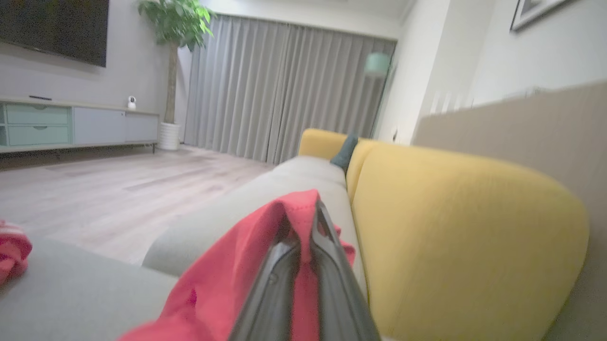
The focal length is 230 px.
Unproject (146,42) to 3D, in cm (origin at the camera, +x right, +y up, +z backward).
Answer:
(-189.8, 177.0, -273.5)

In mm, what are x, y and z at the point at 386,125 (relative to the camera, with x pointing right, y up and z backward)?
(927, 715, -2610)

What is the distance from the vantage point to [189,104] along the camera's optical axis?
3805 mm

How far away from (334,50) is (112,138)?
3.02m

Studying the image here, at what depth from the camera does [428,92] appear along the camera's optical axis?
1567 millimetres

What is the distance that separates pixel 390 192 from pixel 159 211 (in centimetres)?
137.7

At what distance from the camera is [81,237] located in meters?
1.03

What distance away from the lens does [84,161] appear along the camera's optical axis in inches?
82.27

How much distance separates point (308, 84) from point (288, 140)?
0.91 meters

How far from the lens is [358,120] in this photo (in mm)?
3556

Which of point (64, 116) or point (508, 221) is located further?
point (64, 116)

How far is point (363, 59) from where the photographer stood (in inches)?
133.02

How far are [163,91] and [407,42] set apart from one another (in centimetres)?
317.8

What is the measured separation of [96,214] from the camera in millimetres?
1241

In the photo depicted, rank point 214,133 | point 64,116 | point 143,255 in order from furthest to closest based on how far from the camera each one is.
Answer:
point 214,133 → point 64,116 → point 143,255

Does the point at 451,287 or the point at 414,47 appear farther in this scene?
the point at 414,47

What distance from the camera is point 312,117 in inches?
143.03
